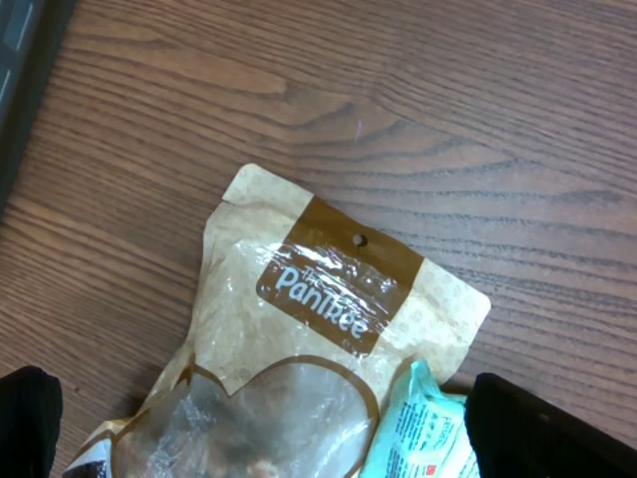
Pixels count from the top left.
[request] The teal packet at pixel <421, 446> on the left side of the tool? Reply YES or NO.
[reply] NO
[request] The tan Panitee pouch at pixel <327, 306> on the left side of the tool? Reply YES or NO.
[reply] NO
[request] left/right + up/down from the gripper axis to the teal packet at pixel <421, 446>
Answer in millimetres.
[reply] right by 78 mm, then down by 107 mm
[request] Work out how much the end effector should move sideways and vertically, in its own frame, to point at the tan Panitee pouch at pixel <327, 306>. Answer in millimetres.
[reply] right by 36 mm, then down by 57 mm
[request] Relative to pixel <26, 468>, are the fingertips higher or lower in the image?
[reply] higher
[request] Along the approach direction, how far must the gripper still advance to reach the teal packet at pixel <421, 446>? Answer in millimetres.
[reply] 70 mm
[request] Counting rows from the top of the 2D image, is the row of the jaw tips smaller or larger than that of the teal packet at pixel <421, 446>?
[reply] smaller
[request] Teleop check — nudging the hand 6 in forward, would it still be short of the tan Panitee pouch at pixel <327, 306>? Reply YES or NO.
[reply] NO
